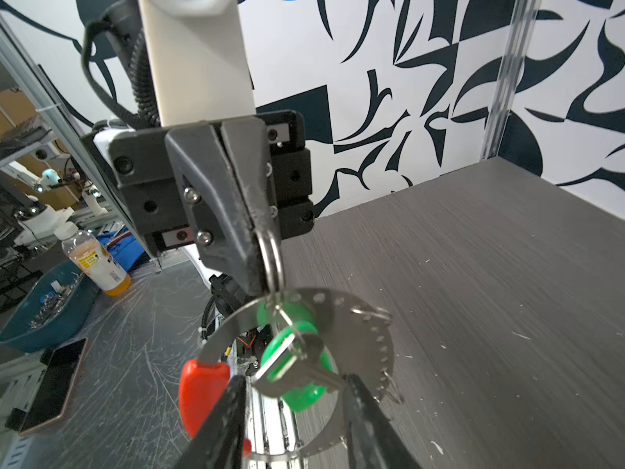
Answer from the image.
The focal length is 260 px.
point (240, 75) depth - 5.4 inches.
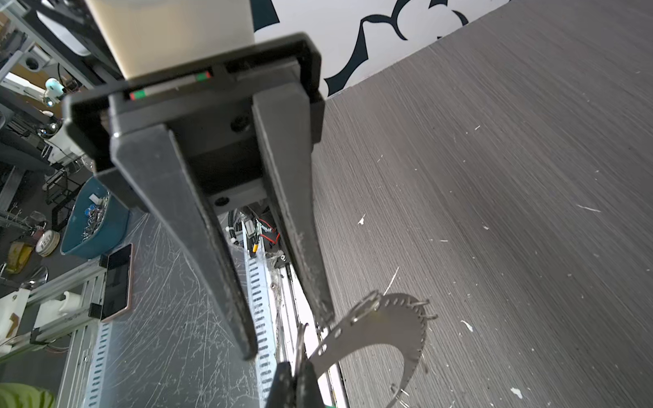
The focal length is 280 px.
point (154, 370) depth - 17.7 inches.
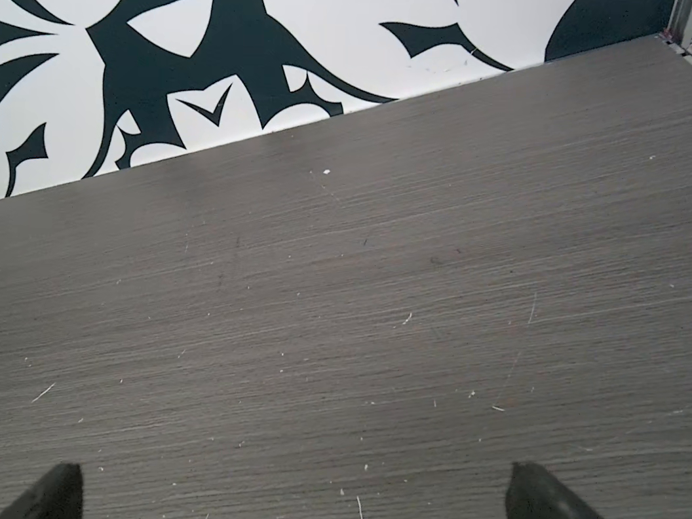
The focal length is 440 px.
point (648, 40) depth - 21.3 inches.
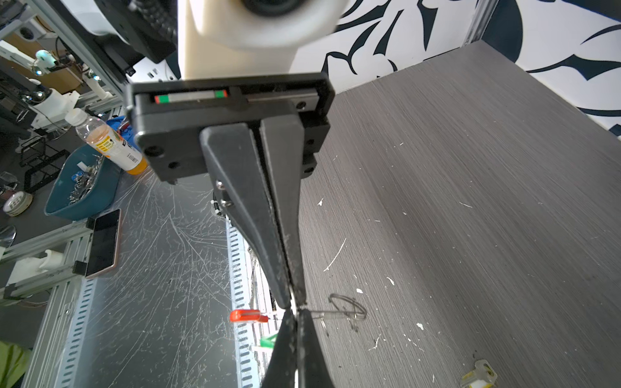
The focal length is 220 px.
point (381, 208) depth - 18.4 inches.
